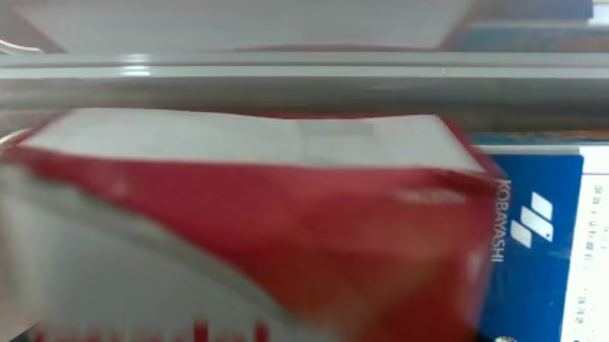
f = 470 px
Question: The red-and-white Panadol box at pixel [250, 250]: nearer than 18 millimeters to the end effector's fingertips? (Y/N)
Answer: N

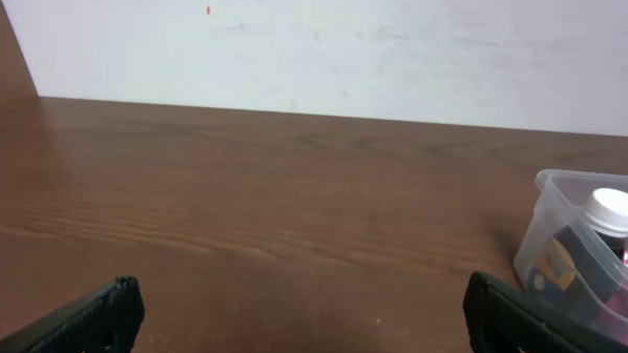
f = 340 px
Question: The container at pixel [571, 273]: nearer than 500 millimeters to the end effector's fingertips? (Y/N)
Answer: Y

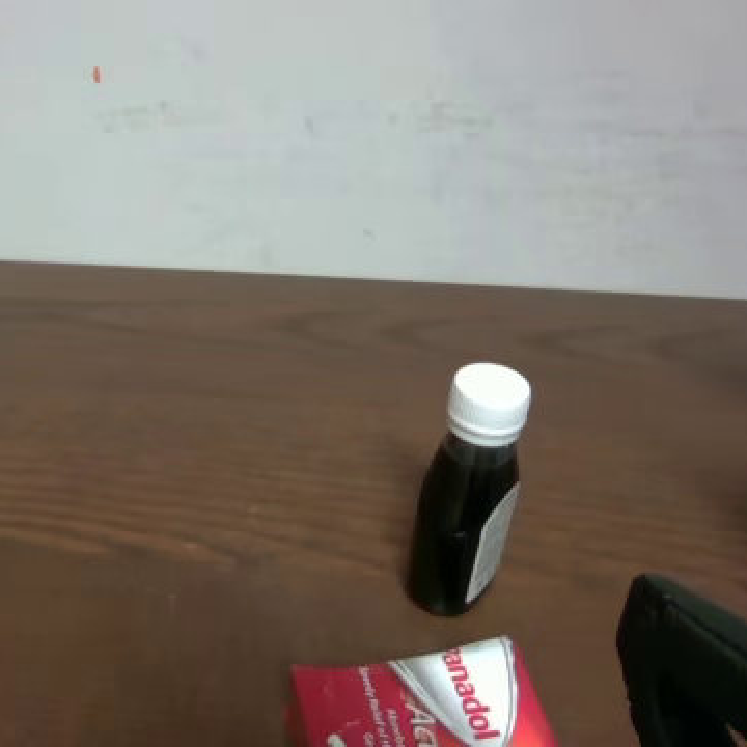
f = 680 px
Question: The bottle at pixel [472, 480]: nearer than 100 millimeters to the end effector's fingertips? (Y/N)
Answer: N

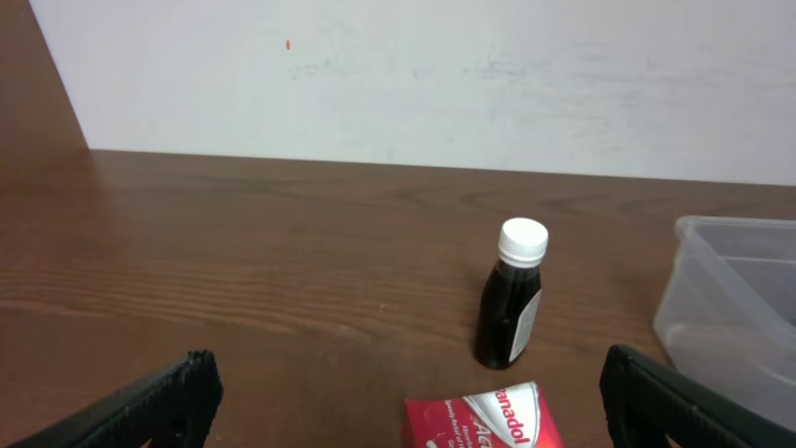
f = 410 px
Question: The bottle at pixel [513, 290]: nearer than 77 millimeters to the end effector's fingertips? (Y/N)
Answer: N

